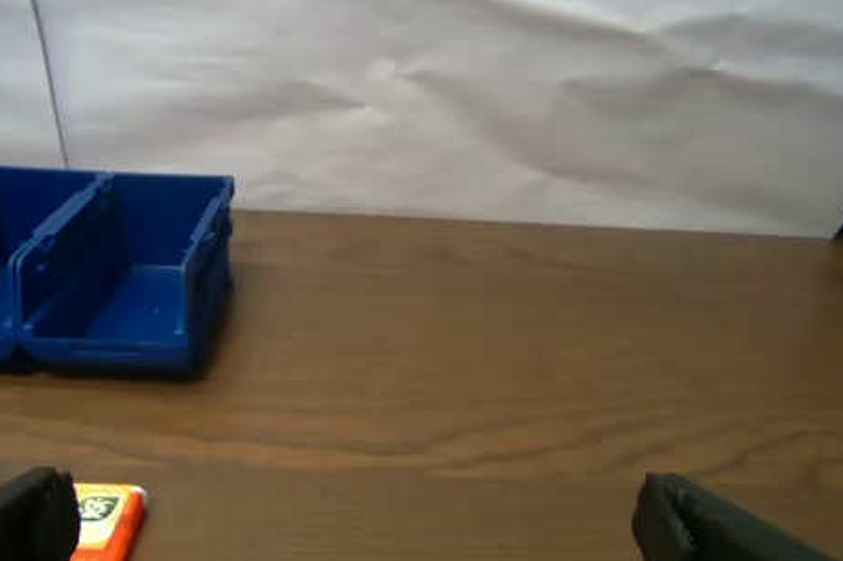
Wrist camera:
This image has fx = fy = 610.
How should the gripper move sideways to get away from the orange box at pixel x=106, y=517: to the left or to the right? right
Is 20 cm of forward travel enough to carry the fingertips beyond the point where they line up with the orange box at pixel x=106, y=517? yes
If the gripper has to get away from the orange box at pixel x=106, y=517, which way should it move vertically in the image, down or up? up
